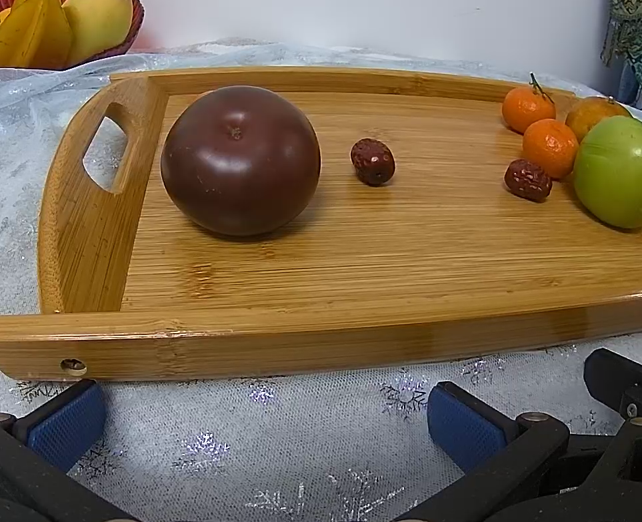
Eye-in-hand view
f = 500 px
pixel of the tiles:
tiles not found
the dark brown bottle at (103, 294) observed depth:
not in this picture
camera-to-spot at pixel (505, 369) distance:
169 mm
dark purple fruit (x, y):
(241, 161)
